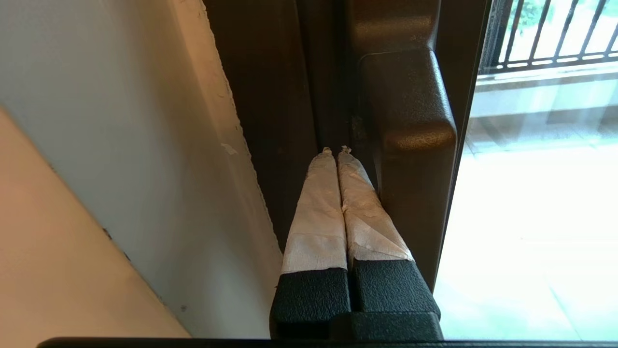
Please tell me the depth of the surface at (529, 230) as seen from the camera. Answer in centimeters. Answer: Around 132 cm.
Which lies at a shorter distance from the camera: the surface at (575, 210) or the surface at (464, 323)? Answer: The surface at (464, 323).
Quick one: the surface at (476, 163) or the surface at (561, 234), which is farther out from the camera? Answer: The surface at (476, 163).
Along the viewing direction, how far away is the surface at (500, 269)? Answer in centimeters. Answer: Around 121 cm.
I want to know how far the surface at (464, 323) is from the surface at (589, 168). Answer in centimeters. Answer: Around 106 cm.
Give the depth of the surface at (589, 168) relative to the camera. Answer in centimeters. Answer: Around 150 cm.
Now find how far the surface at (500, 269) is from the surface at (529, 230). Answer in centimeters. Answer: Around 26 cm.
